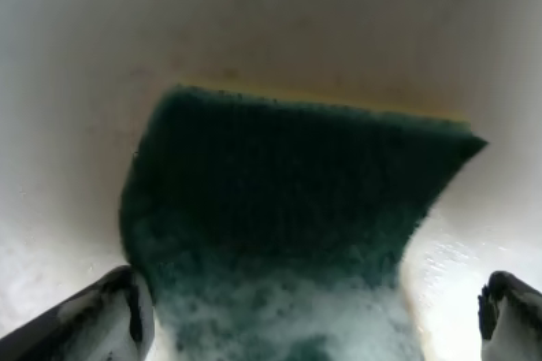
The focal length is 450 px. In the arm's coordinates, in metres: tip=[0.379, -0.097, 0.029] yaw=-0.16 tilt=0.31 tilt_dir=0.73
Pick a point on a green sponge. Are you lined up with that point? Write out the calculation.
Green sponge: at (281, 192)
Spot straight below the gripper: (307, 289)
Gap right in the picture ≈ -0.006 m
Gap up in the picture ≈ 0.022 m
Picture right, in the arm's axes = (cos(yaw), sin(yaw)) = (cos(-0.16), sin(-0.16)) = (0.987, -0.159)
Picture up, in the arm's axes = (-sin(yaw), cos(yaw)) = (0.159, 0.987)
Move = gap right × picture right + gap up × picture up = -0.006 × (0.987, -0.159) + 0.022 × (0.159, 0.987) = (-0.002, 0.023) m
New position = tip + move = (0.379, -0.097) + (-0.002, 0.023) = (0.377, -0.074) m
Length of the move = √((-0.002)² + 0.023²) = 0.023 m
Lined up (within 0.02 m)? 0.023 ≥ 0.02, so no
